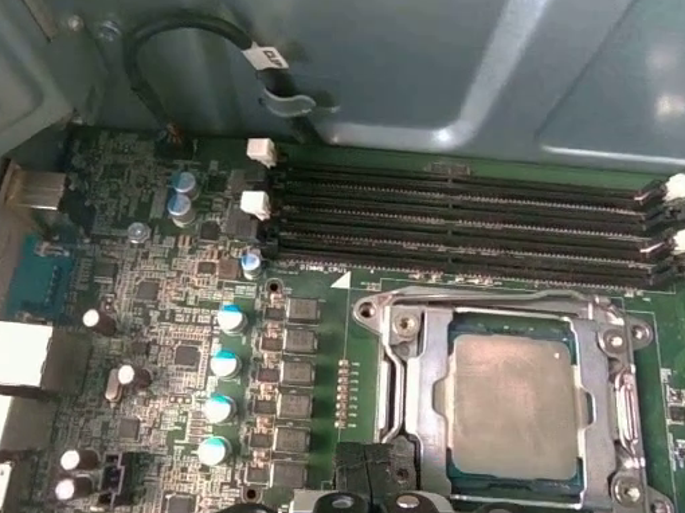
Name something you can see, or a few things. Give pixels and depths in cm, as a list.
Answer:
- circuit board (144, 339): 17.4 cm
- cpu cover (610, 398): 17.1 cm

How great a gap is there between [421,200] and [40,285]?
0.133m

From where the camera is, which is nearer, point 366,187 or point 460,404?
point 460,404

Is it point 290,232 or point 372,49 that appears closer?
point 372,49

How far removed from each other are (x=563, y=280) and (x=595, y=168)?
4.8 centimetres

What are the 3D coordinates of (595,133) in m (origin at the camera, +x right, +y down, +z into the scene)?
(0.088, -0.043, 0.187)

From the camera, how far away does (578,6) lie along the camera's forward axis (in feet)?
0.446

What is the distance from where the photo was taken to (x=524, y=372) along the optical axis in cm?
17.0

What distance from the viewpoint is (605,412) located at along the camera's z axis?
169 mm

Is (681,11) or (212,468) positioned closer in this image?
(681,11)

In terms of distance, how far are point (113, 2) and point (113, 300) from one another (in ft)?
0.302

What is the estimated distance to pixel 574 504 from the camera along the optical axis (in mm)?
160

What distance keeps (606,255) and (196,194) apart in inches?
5.79

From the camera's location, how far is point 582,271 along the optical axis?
0.189m

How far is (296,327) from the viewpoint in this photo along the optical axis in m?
0.176

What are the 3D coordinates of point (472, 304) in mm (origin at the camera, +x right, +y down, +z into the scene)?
(44, 16, 182)

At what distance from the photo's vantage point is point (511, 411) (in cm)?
16.6

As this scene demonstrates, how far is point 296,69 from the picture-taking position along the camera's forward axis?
0.558 ft
